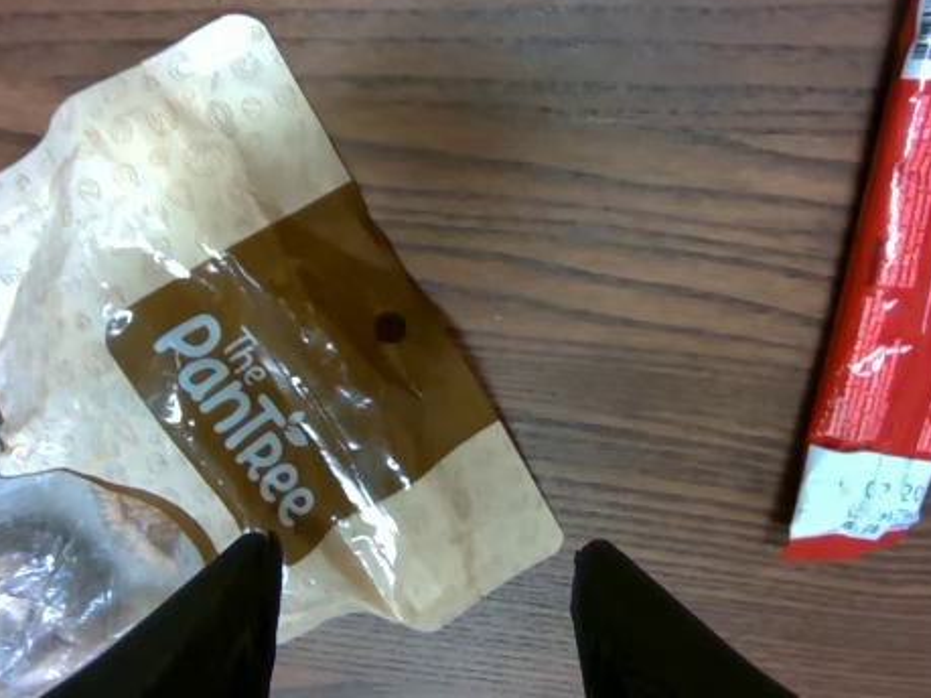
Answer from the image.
wrist-cam gripper alignment to the red wrapped bar @ <917, 272>: 10.5 centimetres right, then 2.4 centimetres up
forward end effector travel left to the red wrapped bar @ <917, 272>: 6.3 centimetres
